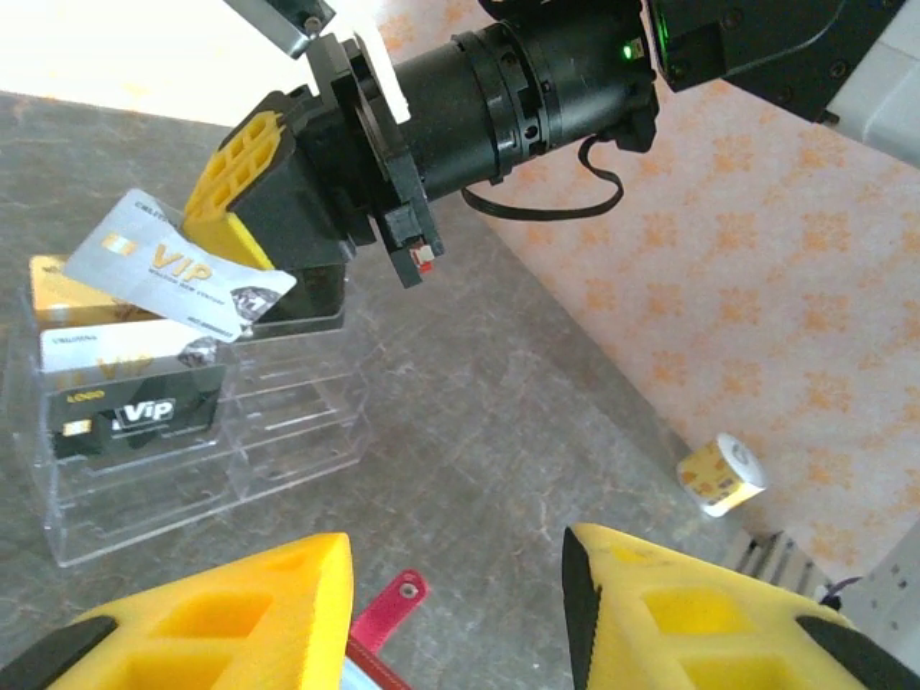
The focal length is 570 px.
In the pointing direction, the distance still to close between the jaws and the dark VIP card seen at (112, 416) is 17.6 cm.
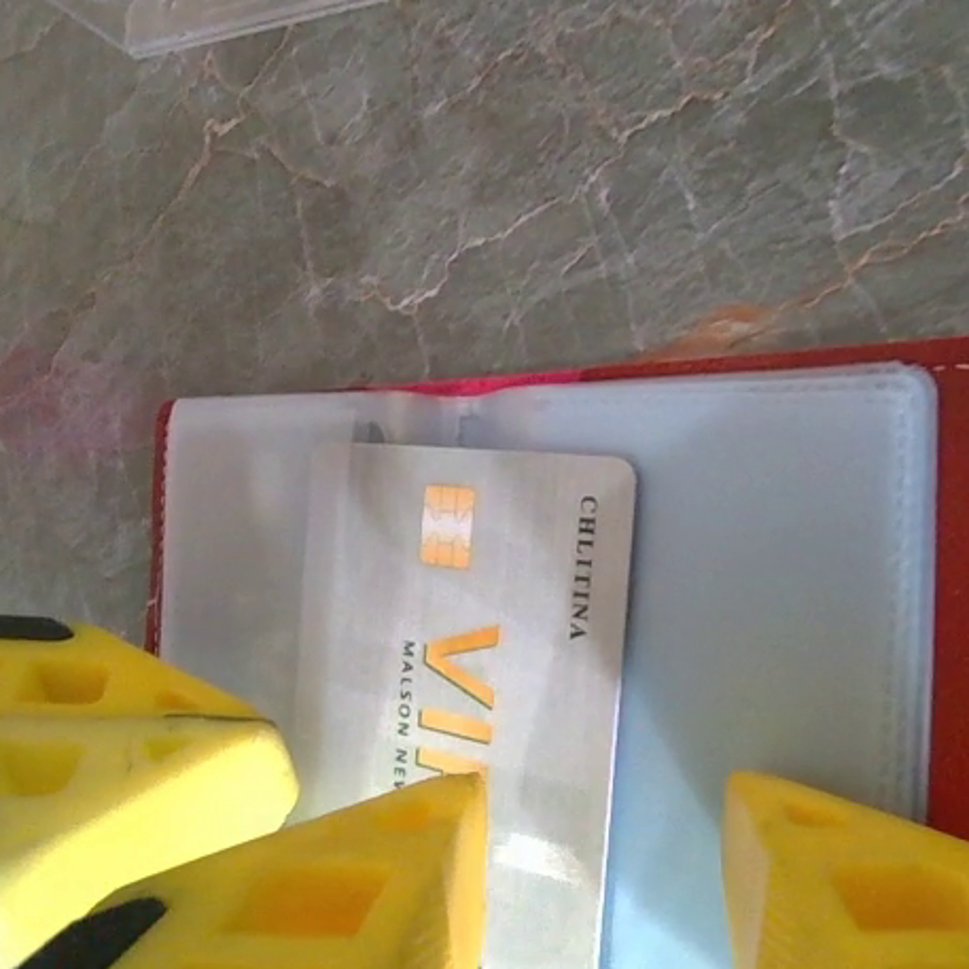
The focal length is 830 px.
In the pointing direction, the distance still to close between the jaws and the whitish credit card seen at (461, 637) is 2.4 cm.
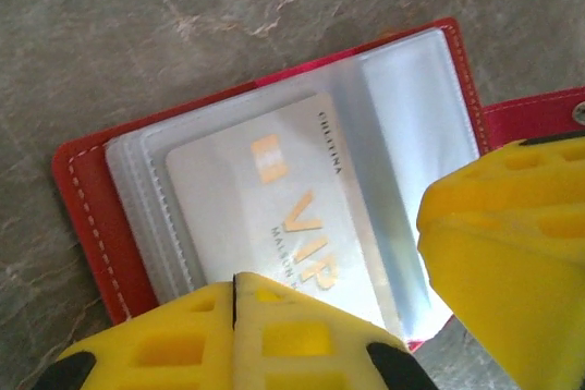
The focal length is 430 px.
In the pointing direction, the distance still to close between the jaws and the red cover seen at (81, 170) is 1.1 cm.
